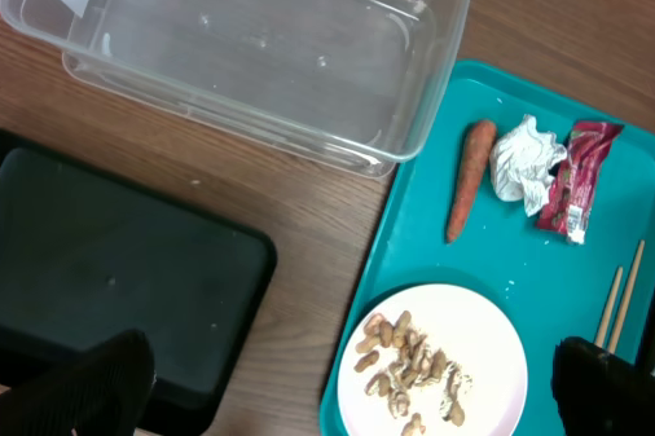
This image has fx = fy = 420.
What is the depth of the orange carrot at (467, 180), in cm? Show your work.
Physical span ≈ 12.4 cm
Opposite edges: (449, 242), (485, 121)
Apparent span = √((485 - 449)² + (242 - 121)²) = 126 px
Distance = focal length · physical span / apparent span = 420 · 12.4 / 126 = 41.3 cm
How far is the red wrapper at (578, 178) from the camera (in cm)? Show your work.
Physical span ≈ 12.3 cm
Opposite edges: (560, 232), (598, 122)
Apparent span = √((598 - 560)² + (232 - 122)²) = 116 px
Distance = focal length · physical span / apparent span = 420 · 12.3 / 116 = 44.5 cm
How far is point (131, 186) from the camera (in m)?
0.382
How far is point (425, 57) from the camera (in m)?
0.419
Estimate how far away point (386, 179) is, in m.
0.423
